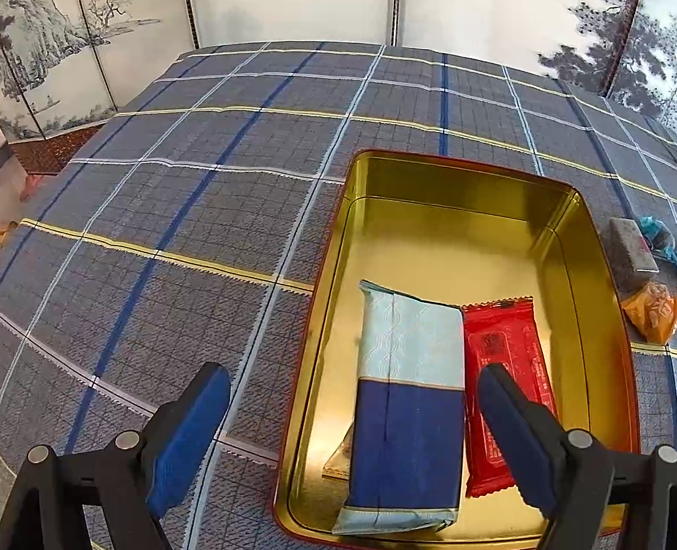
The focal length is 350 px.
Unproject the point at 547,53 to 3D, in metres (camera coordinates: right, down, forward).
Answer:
(0.434, -0.467, 0.532)

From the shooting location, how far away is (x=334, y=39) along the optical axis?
656 mm

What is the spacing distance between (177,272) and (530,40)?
760 millimetres

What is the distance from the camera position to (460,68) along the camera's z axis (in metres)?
0.453

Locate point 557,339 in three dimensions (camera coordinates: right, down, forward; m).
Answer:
(0.147, 0.044, 0.201)

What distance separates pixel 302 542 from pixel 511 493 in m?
0.115

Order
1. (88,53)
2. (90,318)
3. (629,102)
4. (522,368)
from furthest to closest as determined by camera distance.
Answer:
(88,53)
(629,102)
(90,318)
(522,368)

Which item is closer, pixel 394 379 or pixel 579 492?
pixel 579 492

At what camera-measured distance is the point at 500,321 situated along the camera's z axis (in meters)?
0.193

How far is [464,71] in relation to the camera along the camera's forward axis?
44.5cm

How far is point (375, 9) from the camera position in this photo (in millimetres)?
580

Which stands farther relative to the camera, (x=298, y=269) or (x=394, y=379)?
(x=298, y=269)

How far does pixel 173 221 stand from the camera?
271mm

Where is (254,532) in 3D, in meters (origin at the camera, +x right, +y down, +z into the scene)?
(-0.045, 0.133, 0.143)

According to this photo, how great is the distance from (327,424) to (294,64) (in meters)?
0.489

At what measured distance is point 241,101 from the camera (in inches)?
15.29

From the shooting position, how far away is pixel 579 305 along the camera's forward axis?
0.208 meters

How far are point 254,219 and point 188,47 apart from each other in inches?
30.90

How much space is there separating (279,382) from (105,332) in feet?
0.450

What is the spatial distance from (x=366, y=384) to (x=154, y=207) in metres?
0.247

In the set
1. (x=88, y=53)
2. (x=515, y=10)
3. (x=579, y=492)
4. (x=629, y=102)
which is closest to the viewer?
(x=579, y=492)

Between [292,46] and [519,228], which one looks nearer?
[519,228]

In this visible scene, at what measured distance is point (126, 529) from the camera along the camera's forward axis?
0.142ft
